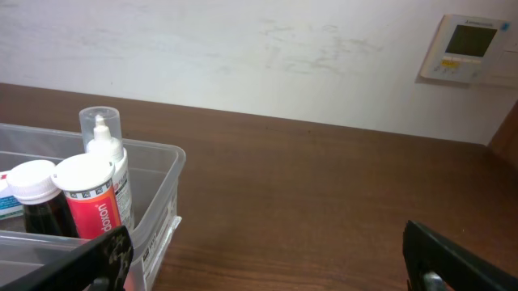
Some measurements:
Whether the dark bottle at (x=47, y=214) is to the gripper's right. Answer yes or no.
No
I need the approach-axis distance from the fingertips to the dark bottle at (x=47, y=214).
79 mm
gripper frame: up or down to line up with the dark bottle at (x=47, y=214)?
Down
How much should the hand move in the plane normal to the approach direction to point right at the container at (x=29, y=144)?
244 mm left / 44 mm down
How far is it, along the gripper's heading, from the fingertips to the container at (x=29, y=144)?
179 mm
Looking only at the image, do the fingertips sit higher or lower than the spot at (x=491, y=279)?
Higher
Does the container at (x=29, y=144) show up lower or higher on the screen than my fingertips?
Higher
